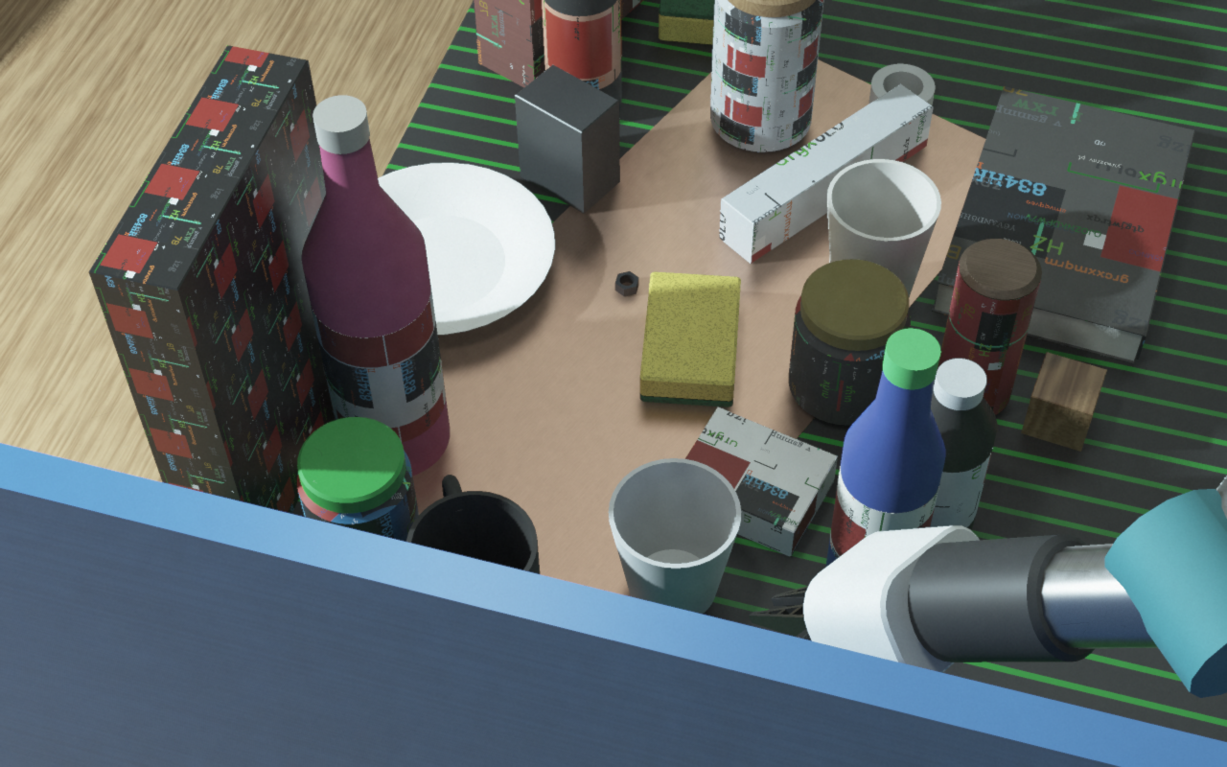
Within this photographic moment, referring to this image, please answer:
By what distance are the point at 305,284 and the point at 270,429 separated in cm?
9.5

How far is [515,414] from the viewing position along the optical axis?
1.272 metres

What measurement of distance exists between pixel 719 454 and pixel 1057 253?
30.7 centimetres

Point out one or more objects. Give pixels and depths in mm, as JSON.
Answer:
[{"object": "nut", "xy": [627, 279], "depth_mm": 1345}, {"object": "block", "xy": [1063, 401], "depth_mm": 1223}]

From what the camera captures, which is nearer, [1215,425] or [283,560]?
[283,560]

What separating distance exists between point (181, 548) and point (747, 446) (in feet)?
1.830

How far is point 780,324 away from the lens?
4.333ft

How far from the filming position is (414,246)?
1.104 metres

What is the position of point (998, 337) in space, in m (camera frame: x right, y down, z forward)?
(0.251, -0.030, 1.192)

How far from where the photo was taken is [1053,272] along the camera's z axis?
4.291ft

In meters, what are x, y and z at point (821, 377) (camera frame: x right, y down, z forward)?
(0.139, -0.004, 1.225)

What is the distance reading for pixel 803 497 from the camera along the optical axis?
1.190m

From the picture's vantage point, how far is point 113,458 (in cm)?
208.8

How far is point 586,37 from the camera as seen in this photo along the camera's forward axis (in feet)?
4.517

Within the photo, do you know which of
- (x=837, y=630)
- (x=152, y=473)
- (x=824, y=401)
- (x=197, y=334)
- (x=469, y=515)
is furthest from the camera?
(x=152, y=473)

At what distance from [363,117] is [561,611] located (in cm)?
42.7

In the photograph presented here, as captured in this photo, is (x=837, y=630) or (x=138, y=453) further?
(x=138, y=453)

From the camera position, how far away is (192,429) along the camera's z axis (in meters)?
1.075
